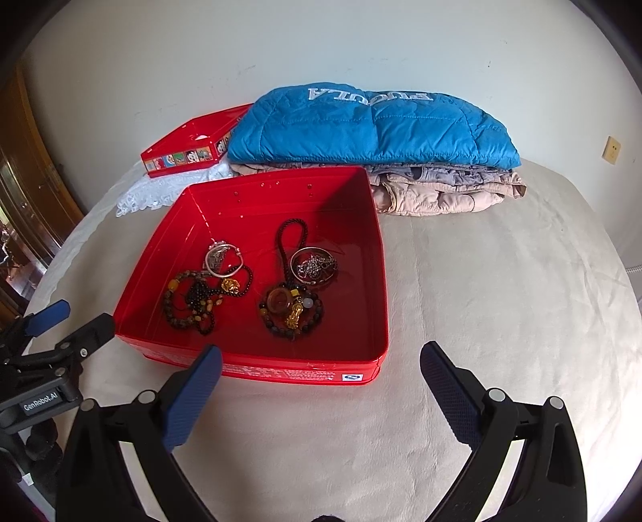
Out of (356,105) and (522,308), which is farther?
(356,105)

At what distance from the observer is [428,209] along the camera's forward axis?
0.293m

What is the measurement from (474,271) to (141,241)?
1.645ft

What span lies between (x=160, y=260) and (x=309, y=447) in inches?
10.10

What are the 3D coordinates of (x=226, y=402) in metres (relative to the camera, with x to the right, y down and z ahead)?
(-0.085, 0.115, 0.188)

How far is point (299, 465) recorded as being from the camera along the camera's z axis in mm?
152

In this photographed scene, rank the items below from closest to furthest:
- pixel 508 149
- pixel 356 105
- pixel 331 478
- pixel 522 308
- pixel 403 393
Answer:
pixel 331 478 → pixel 403 393 → pixel 522 308 → pixel 508 149 → pixel 356 105

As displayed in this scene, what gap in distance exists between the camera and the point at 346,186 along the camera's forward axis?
296 millimetres

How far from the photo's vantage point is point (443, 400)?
0.080m

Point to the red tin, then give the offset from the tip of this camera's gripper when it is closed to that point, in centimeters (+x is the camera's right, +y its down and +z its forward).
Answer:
[257,361], offset (-4.2, 2.0, 2.0)

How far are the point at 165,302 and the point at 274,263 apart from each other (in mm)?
143

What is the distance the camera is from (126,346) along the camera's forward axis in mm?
224

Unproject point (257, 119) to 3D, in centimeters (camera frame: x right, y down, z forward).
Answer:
(-10.7, -25.9, 34.5)

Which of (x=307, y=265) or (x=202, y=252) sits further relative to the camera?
(x=202, y=252)

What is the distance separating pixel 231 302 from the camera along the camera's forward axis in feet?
0.832

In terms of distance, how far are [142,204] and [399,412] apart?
0.560m

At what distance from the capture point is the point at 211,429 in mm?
172

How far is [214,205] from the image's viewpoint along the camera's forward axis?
0.329 m
